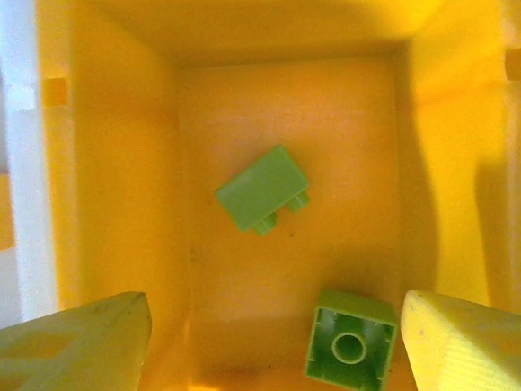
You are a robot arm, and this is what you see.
Is the closest approach of the TCP's axis to the yellow bin located at [107, 184] within 3 centimeters? No
how far left right up down to get on the green cube located at [349, 348]
Give it in centimeters. A rough figure will do. Count left and up as positive. -3, -5
How far do you have to raise or lower the gripper, in its own frame, to point straight at the green brick located at [262, 188] in centimeters? A rough figure will do. Positive means up. 1
how much further does the gripper need to advance to be level with the green cube located at [349, 348]
Give it in centimeters. A rough figure will do. 3
